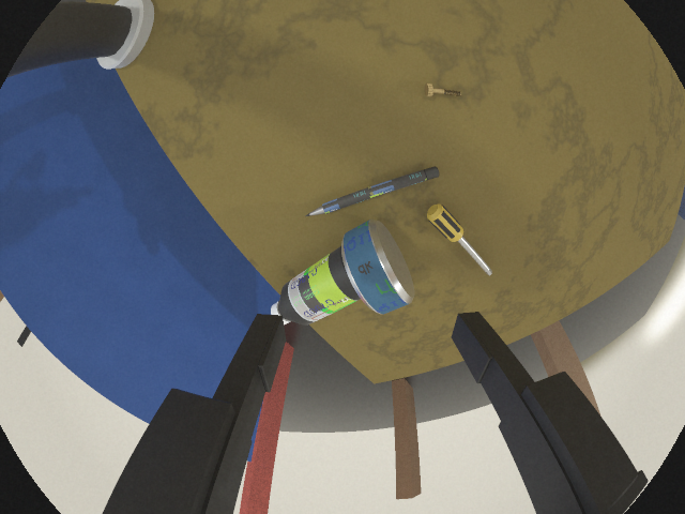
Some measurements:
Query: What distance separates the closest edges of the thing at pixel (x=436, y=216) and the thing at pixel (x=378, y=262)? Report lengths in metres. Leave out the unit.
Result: 0.041
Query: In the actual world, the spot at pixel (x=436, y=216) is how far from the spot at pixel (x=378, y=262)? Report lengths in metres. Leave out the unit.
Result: 0.081
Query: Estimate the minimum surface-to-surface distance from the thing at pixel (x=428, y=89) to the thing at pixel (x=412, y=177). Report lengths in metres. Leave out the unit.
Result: 0.063
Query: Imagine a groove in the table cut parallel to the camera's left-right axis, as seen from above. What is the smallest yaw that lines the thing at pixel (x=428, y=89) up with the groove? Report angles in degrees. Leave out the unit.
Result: 4
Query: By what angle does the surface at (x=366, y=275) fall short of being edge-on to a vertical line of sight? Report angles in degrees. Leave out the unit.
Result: 55
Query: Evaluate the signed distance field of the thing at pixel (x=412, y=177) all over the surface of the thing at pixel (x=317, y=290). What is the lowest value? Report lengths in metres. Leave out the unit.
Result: 0.035
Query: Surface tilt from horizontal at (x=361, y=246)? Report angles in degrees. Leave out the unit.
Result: 67
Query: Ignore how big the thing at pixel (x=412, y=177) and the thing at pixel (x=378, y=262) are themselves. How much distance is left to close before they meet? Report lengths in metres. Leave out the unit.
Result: 0.019
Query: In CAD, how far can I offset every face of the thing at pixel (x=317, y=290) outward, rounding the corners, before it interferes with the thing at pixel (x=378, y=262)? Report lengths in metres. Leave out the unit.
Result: 0.005
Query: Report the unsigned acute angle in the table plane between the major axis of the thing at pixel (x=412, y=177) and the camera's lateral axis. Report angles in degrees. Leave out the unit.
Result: 23
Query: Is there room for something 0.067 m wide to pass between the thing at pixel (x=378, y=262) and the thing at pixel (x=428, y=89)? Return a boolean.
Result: true
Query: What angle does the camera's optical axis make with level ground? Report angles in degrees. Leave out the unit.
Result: 52
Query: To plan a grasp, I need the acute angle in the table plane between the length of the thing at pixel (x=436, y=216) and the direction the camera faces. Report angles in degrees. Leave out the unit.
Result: 55
